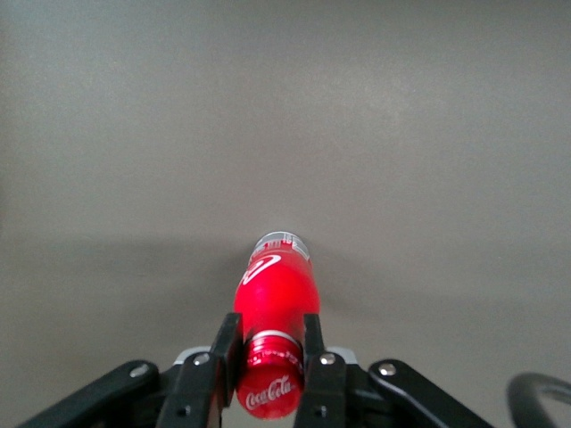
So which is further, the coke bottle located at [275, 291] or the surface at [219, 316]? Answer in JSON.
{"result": "surface at [219, 316]"}
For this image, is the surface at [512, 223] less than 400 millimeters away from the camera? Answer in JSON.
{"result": true}
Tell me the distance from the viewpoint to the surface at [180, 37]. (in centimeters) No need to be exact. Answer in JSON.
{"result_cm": 28}
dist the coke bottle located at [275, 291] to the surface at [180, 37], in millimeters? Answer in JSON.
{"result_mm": 224}
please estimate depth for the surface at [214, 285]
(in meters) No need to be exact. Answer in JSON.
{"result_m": 0.31}
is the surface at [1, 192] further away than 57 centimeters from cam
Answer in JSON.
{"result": false}
